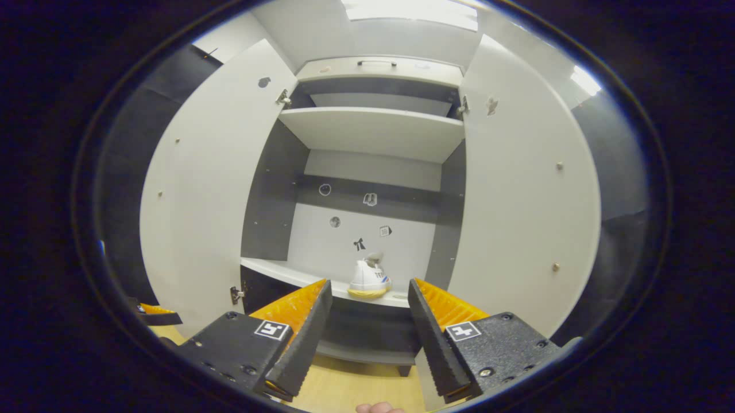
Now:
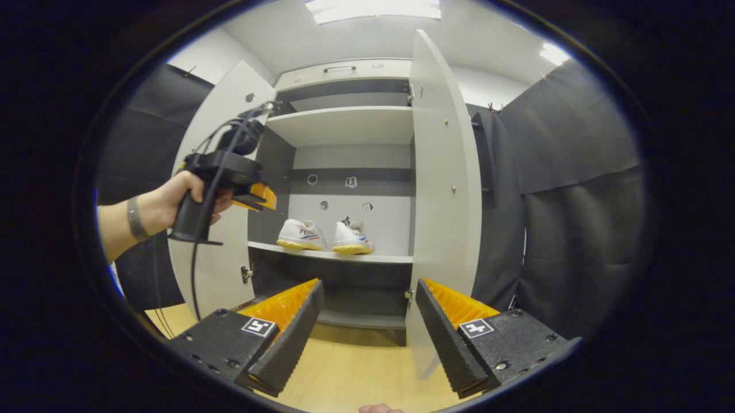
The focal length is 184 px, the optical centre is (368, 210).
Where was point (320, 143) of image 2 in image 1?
[340, 148]
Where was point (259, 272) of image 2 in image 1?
[251, 292]
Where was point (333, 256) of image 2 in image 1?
[346, 295]
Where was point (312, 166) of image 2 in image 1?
[326, 174]
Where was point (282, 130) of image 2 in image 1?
[297, 126]
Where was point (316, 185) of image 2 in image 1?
[329, 197]
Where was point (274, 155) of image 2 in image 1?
[284, 155]
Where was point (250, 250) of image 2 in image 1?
[243, 269]
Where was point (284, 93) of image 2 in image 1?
[306, 84]
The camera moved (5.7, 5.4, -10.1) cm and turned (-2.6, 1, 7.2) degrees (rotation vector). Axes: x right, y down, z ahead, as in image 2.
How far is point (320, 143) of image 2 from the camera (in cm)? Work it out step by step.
Same point in image 1: (340, 148)
Lens distortion: too large to triangulate
Depth: about 70.9 cm
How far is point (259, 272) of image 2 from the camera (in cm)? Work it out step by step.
Same point in image 1: (251, 292)
Lens distortion: too large to triangulate
Depth: about 48.0 cm
